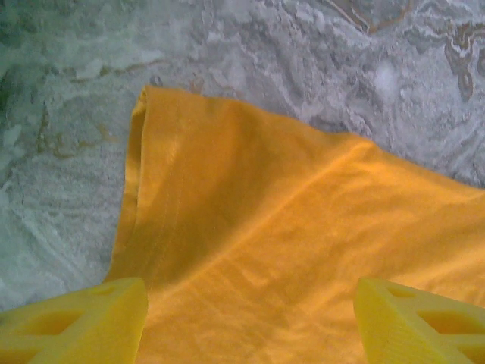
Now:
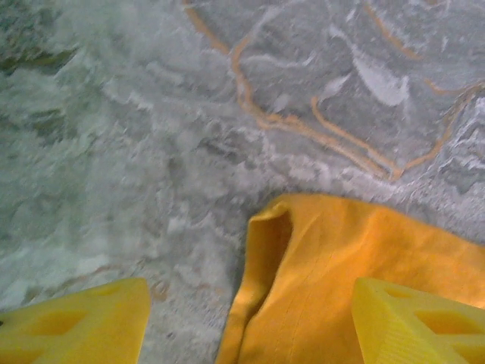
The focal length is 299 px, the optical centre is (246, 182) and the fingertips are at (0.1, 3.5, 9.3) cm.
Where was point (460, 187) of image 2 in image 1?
[419, 48]
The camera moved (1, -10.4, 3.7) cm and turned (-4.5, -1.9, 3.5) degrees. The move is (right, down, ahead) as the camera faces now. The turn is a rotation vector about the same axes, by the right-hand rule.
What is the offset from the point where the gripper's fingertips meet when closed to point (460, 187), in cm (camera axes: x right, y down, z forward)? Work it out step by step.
In image 1: (419, 48)
Lens distortion: small
Corrected for the turn = (419, 48) rotated by (4.5, 1.9, -3.5) degrees = (430, 4)
Parallax in y = 4 - 187 = -183 px
Pixels from centre = 4 - 182 = -178 px
Depth = (focal length * move down - pixels from centre * move ahead) / parallax = (299 * (-10.4) - (-178) * 3.7) / (-183) = (-3109.6 - (-658.6)) / (-183) = -2451 / (-183) = 13.4 cm
Right of the camera: about 9.8 cm
Down from the camera: about 0.2 cm
Offset = (right, down, depth) - fingertips = (9.8, 0.2, 13.4) - (0.1, 3.5, 9.3) = (9.7, -3.3, 4.1) cm
Between the fingers? no
